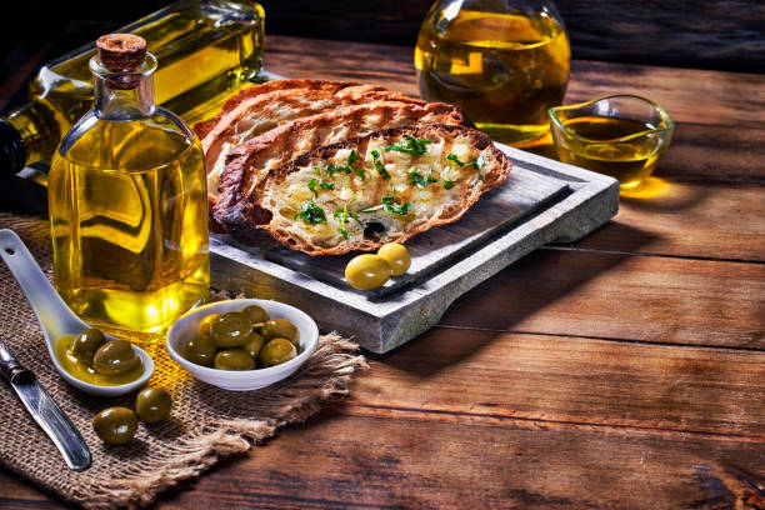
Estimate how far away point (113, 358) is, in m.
1.121
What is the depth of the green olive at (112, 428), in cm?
108.5
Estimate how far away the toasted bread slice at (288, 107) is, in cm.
136.0
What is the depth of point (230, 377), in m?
1.141
